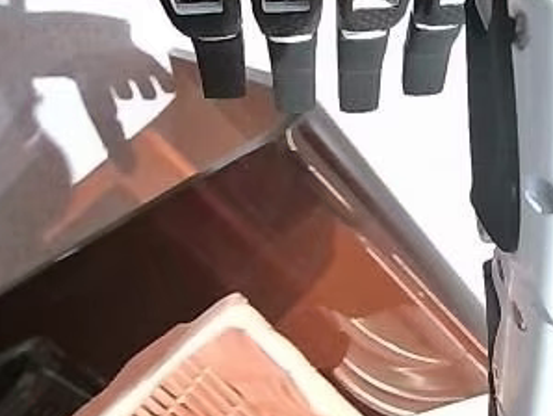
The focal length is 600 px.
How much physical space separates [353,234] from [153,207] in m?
0.112

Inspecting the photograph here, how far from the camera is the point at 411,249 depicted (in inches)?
13.29

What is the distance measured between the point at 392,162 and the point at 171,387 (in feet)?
1.643

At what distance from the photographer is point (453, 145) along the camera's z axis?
77.3cm

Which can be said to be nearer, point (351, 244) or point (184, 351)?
point (184, 351)

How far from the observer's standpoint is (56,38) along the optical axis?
55.2 centimetres

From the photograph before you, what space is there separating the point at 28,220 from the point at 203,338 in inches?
15.61

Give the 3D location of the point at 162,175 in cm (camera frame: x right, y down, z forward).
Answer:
(-11.7, -3.5, 62.4)

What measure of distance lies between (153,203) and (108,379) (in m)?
0.091

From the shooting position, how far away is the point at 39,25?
0.543 meters

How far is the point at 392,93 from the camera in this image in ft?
2.323

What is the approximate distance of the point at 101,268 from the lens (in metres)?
0.380

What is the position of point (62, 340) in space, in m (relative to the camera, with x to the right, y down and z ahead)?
(-0.144, 0.088, 0.428)

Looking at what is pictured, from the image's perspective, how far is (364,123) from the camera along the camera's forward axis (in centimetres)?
70.1

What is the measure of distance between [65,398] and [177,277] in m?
0.098

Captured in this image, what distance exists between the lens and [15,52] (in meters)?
0.540

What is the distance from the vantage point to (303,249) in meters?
0.343

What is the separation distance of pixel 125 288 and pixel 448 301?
0.651 ft

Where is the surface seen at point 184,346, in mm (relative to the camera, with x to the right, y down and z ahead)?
(-34, 52, 237)
